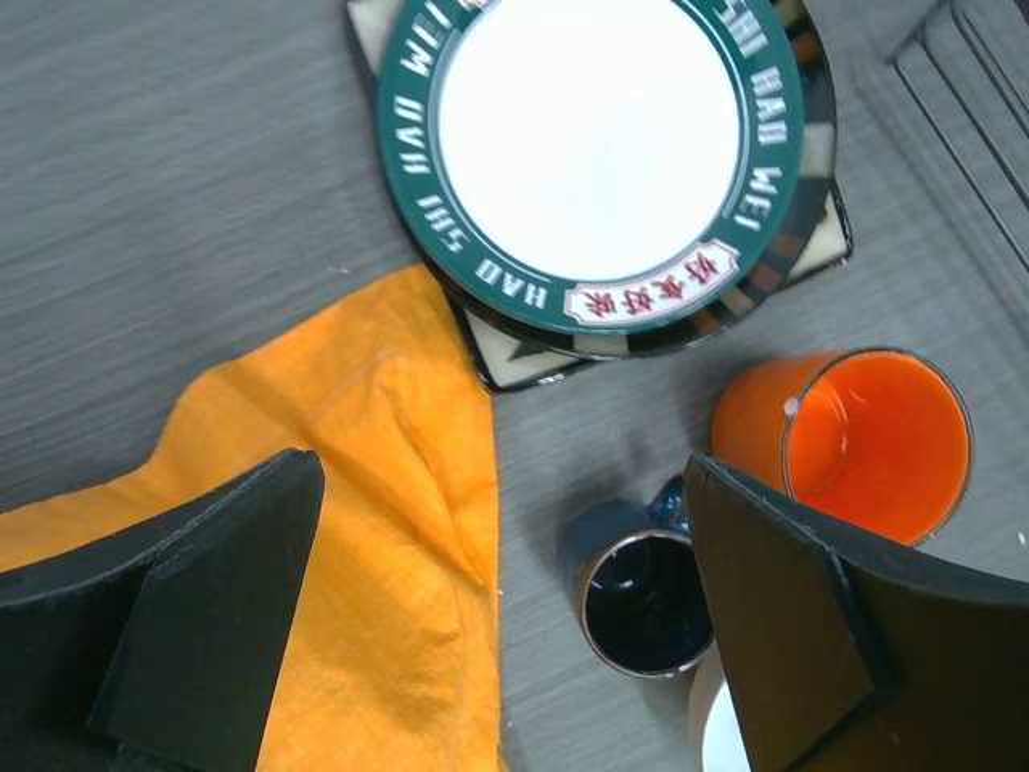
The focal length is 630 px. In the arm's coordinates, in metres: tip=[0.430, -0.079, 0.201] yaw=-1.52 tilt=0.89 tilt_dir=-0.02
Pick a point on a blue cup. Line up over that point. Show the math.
Blue cup: at (631, 571)
Spot straight below the gripper: (477, 428)
Offset right in the picture ~ 0.079 m
Offset up in the picture ~ -0.075 m
Picture right, in the arm's axes = (cos(yaw), sin(yaw)) = (cos(-1.52), sin(-1.52)) = (0.051, -0.999)
Picture up, in the arm's axes = (-sin(yaw), cos(yaw)) = (0.999, 0.051)
Move = offset right * picture right + offset up * picture up = 0.079 * (0.051, -0.999) + (-0.075) * (0.999, 0.051) = (-0.071, -0.083) m
Target = tip + move = (0.430, -0.079) + (-0.071, -0.083) = (0.359, -0.162) m
Length of the move = sqrt((-0.071)**2 + (-0.083)**2) = 0.109 m
Lined up before moving (within 0.02 m)? 0.109 >= 0.02, so no
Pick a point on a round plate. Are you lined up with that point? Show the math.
Round plate: at (590, 192)
Spot straight below the gripper: (477, 428)
Offset right in the picture ~ 0.054 m
Offset up in the picture ~ 0.115 m
Picture right, in the arm's axes = (cos(yaw), sin(yaw)) = (cos(-1.52), sin(-1.52)) = (0.051, -0.999)
Picture up, in the arm's axes = (-sin(yaw), cos(yaw)) = (0.999, 0.051)
Move = offset right * picture right + offset up * picture up = 0.054 * (0.051, -0.999) + 0.115 * (0.999, 0.051) = (0.118, -0.048) m
Target = tip + move = (0.430, -0.079) + (0.118, -0.048) = (0.548, -0.127) m
Length of the move = sqrt(0.118**2 + (-0.048)**2) = 0.127 m
Lined up (within 0.02 m)? 0.127 >= 0.02, so no
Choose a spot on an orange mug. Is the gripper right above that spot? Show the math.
Orange mug: at (859, 433)
Spot straight below the gripper: (477, 428)
Offset right in the picture ~ 0.202 m
Offset up in the picture ~ -0.004 m
Picture right, in the arm's axes = (cos(yaw), sin(yaw)) = (cos(-1.52), sin(-1.52)) = (0.051, -0.999)
Picture up, in the arm's axes = (-sin(yaw), cos(yaw)) = (0.999, 0.051)
Move = offset right * picture right + offset up * picture up = 0.202 * (0.051, -0.999) + (-0.004) * (0.999, 0.051) = (0.006, -0.202) m
Target = tip + move = (0.430, -0.079) + (0.006, -0.202) = (0.436, -0.281) m
Length of the move = sqrt(0.006**2 + (-0.202)**2) = 0.202 m
Lined up (within 0.02 m)? 0.202 >= 0.02, so no
